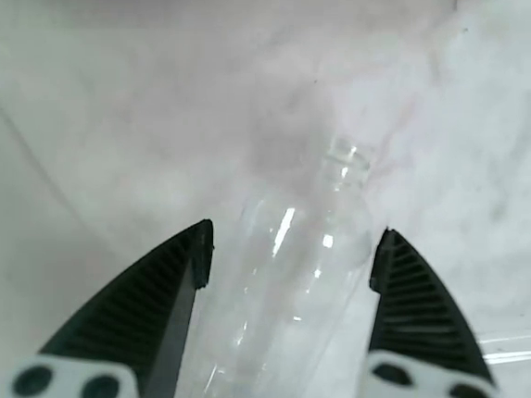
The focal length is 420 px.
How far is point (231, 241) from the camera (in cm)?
15.7
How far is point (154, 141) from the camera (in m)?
0.150
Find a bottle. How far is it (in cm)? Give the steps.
Position in the image: (299, 255)
Opposite edges: (231, 261), (345, 305)
Apparent size = sqrt((345 - 231)**2 + (305 - 261)**2) = 122 px
Real size ~ 4.6 cm
Distance from the camera = focal length * real size / apparent size = 420 * 4.6 / 122 = 15.8 cm
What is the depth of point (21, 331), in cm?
17.7
